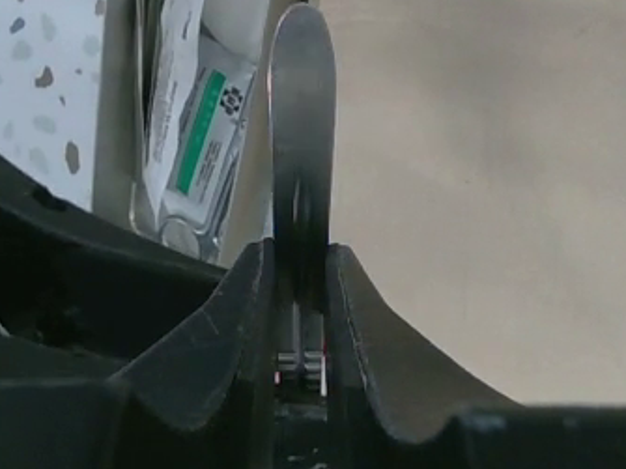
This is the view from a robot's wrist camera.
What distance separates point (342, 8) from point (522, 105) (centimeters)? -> 7.8 centimeters.
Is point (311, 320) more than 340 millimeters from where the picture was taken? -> No.
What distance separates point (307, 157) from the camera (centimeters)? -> 13.5 centimeters.
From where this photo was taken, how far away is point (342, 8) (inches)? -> 11.0 inches.
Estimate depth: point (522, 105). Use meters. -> 0.255 meters.
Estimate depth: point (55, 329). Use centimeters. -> 18.2 centimeters.
